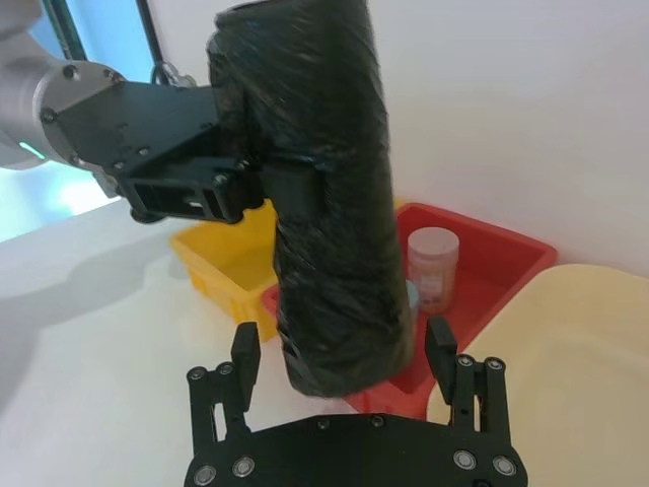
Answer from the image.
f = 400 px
### What depth would a depth sensor at the camera report for the point at <240, 121> (mm)? Reply in plain English.
Along the camera's viewing axis, the point at <240, 121> is 131 mm out.

### Camera-to-point at <407, 406> range (mm)? Reply in plain English.
Relative to the camera, the point at <407, 406> sits at a depth of 259 mm.

### Which is closer: the point at <467, 52>, the point at <307, 18>? Reply in plain English.
Of the point at <467, 52> and the point at <307, 18>, the shallower in depth is the point at <307, 18>.

### More than 58 mm between the camera and the point at <318, 237>?
yes

### Tell me the distance from the camera to the point at <610, 351>. (in mm) Reply in plain English.
Judging by eye, the point at <610, 351> is 354 mm from the camera.

### Can you measure the point at <349, 303> to the point at <407, 406> (mm)? Reply in plain English.
Measured in 3D, the distance from the point at <349, 303> to the point at <407, 406> is 142 mm.

### How much distance separates the camera from the point at <349, 303> (mm)? Reply in plain English.
The point at <349, 303> sits 154 mm from the camera.

